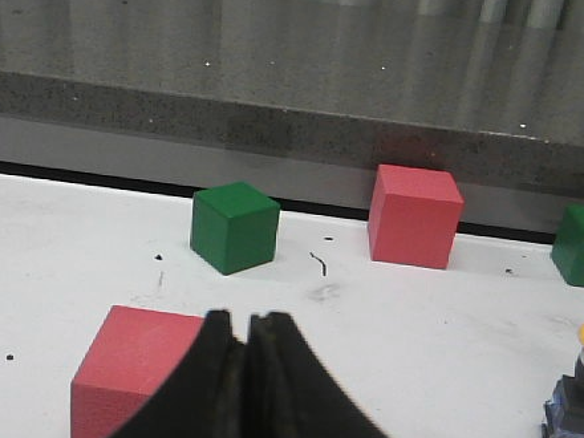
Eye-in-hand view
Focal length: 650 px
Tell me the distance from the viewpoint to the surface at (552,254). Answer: 56.9 cm
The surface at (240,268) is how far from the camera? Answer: 48.8 cm
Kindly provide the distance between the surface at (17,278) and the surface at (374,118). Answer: 30.9 cm
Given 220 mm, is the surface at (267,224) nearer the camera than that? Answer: no
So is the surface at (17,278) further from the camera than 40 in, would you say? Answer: no
